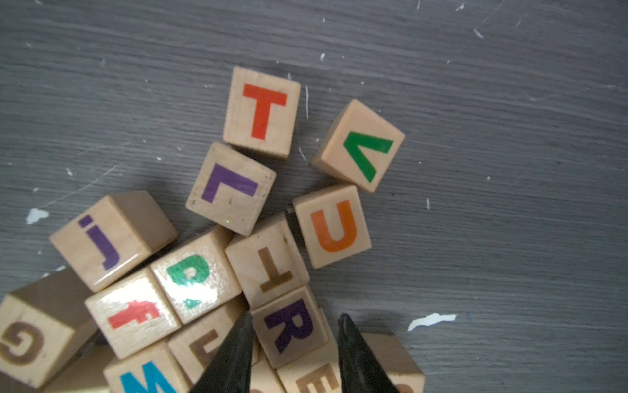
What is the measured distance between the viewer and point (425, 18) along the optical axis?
0.399 feet

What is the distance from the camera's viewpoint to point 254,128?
0.304 feet

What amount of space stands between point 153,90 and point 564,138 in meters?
0.240

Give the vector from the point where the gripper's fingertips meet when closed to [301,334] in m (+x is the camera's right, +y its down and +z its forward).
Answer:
(-0.003, 0.007, 0.005)

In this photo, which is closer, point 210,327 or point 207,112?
point 210,327

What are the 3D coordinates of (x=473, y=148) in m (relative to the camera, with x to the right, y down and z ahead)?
(0.100, -0.027, 0.131)

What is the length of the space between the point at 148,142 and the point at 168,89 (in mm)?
28

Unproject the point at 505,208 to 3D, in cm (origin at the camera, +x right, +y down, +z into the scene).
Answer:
(12.4, 0.6, 13.6)

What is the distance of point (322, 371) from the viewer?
0.104m

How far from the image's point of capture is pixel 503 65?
12.8 centimetres

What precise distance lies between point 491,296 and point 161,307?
18.8 cm

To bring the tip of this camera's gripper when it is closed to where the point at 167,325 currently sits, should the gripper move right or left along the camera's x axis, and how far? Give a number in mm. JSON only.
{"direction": "left", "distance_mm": 60}

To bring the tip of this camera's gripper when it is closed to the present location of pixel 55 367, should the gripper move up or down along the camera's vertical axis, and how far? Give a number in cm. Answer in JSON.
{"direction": "down", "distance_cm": 1.8}

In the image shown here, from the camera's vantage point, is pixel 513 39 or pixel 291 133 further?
pixel 513 39

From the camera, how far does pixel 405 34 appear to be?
0.122 m

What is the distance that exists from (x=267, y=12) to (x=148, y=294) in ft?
0.452

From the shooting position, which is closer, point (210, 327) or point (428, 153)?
point (210, 327)

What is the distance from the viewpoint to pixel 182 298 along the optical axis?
3.70 inches

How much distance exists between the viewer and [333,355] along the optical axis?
105mm

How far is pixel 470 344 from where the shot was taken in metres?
0.143

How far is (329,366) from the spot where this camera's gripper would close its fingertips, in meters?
0.028

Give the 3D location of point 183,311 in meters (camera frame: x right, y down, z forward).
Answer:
(-0.053, 0.045, 0.094)

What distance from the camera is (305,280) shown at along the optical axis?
0.325 ft

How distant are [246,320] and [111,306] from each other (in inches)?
2.30
